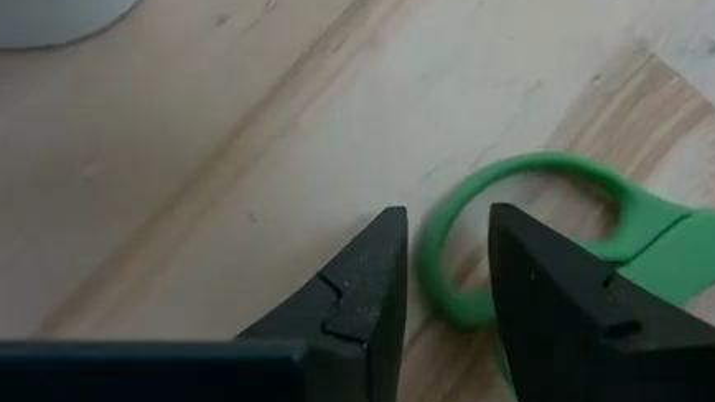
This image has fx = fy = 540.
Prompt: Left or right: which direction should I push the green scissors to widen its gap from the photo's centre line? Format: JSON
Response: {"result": "right"}

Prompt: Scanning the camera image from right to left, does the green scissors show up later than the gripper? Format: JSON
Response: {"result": "no"}

